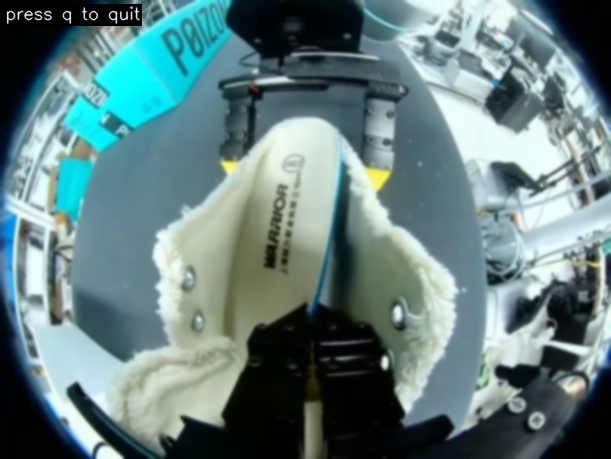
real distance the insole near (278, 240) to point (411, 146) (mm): 163
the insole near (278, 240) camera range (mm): 118
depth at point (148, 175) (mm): 188
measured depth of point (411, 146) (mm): 173
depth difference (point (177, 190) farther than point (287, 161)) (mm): 56
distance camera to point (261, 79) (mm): 115
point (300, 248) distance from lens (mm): 114
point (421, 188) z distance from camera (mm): 163
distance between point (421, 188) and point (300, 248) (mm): 129
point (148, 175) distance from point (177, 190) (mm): 72
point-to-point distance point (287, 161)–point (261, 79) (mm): 73
